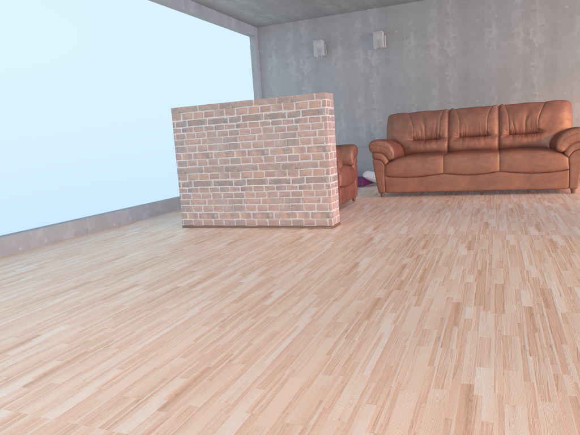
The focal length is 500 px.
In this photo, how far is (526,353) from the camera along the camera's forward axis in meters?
1.58

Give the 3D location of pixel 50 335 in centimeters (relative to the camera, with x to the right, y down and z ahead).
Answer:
(-97, 48, 203)

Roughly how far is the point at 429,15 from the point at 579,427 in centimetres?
664

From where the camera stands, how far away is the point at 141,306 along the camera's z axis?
7.61ft

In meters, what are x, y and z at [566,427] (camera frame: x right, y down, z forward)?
(0.65, 0.50, 1.19)

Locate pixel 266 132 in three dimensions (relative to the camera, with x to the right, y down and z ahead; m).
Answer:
(-0.19, -0.69, 4.07)

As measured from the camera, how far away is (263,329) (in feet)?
6.36

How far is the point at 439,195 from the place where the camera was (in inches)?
218

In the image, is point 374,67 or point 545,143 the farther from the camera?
point 374,67

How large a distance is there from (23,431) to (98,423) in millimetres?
195

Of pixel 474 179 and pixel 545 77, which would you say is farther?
pixel 545 77

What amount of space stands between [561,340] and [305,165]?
259cm

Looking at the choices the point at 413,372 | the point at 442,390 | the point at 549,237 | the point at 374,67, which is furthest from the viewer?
the point at 374,67

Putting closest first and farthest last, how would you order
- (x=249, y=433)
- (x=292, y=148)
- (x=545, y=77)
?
(x=249, y=433), (x=292, y=148), (x=545, y=77)

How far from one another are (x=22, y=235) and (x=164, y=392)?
3.01 meters

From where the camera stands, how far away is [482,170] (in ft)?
17.3

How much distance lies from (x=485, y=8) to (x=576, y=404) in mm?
6454

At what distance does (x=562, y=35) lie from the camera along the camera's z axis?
248 inches

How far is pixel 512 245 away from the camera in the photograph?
9.91ft

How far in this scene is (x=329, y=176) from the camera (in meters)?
3.93

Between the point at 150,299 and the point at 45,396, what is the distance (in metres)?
0.93

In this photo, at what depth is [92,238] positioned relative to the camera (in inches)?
169

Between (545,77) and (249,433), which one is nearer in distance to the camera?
(249,433)
